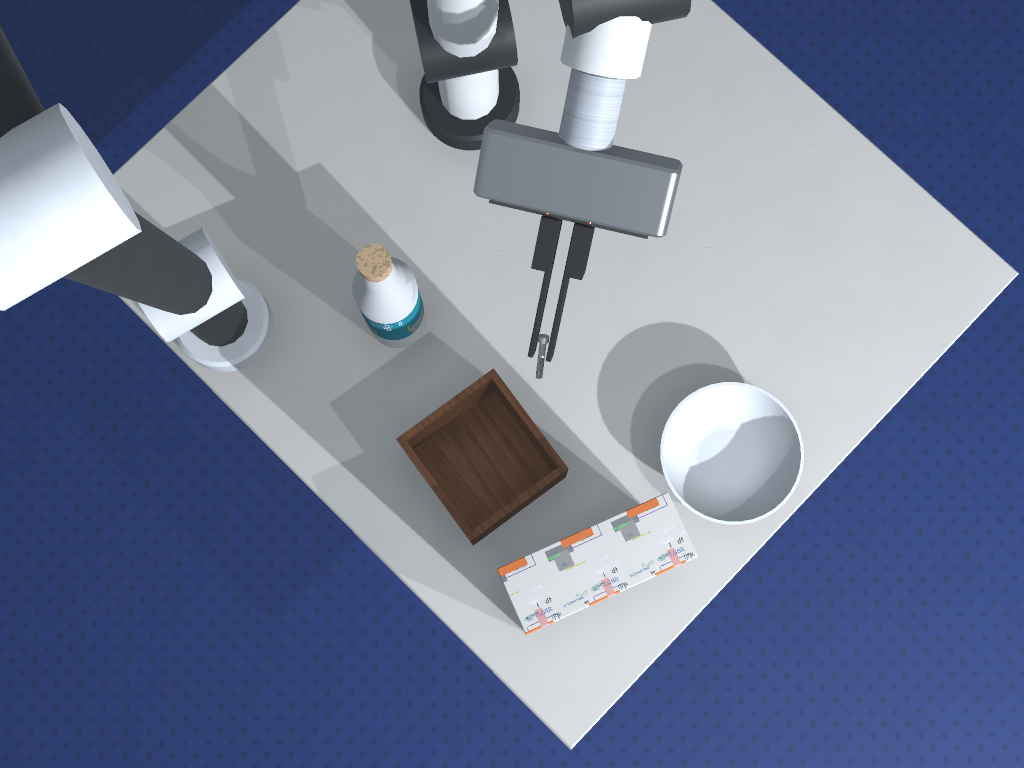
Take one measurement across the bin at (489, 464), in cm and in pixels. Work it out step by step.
True size ≈ 12.5 cm
Endpoints: (445, 403), (521, 508)
Apparent size = √((521 - 445)² + (508 - 403)²) = 130 px
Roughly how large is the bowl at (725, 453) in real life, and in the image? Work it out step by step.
True size ≈ 14.1 cm
Endpoints: (660, 453), (803, 453)
Apparent size = 803 - 660 = 143 px
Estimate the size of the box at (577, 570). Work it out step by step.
True size ≈ 16.0 cm
Endpoints: (511, 601), (682, 524)
Apparent size = √((682 - 511)² + (601 - 524)²) = 188 px
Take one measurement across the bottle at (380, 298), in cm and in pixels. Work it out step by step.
True size ≈ 5.8 cm
Endpoints: (359, 309), (415, 281)
Apparent size = √((415 - 359)² + (309 - 281)²) = 63 px
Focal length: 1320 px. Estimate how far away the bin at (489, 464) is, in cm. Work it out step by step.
Depth = focal length × true size / apparent size = 1320 × 12.5 / 130 = 126.9 cm
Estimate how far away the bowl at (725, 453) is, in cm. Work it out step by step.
Depth = focal length × true size / apparent size = 1320 × 14.1 / 143 = 130.2 cm
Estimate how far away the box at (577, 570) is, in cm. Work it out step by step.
Depth = focal length × true size / apparent size = 1320 × 16.0 / 188 = 112.3 cm
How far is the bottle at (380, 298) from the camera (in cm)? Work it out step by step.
Depth = focal length × true size / apparent size = 1320 × 5.8 / 63 = 121.5 cm
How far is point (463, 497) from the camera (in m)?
1.327
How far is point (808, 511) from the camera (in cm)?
196.4
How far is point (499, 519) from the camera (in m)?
1.246
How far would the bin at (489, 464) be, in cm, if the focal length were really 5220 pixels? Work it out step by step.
Depth = focal length × true size / apparent size = 5220 × 12.5 / 130 = 501.9 cm
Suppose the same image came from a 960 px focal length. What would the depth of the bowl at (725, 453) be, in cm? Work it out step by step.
Depth = focal length × true size / apparent size = 960 × 14.1 / 143 = 94.7 cm
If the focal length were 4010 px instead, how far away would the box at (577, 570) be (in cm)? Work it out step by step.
Depth = focal length × true size / apparent size = 4010 × 16.0 / 188 = 341.3 cm
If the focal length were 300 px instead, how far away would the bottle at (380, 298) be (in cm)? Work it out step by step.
Depth = focal length × true size / apparent size = 300 × 5.8 / 63 = 27.6 cm
